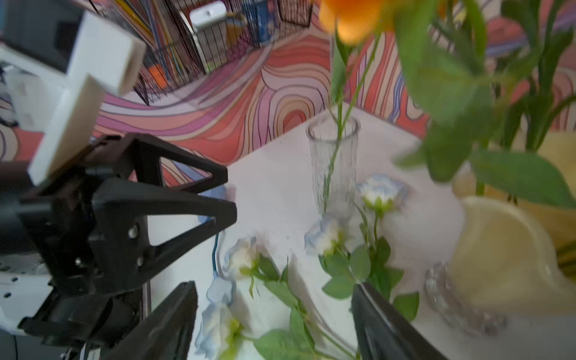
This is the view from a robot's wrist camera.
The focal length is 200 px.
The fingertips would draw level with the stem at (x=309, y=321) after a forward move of 13.0 centimetres.
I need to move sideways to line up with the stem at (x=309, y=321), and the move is 4.8 centimetres right.
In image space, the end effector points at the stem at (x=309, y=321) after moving down.
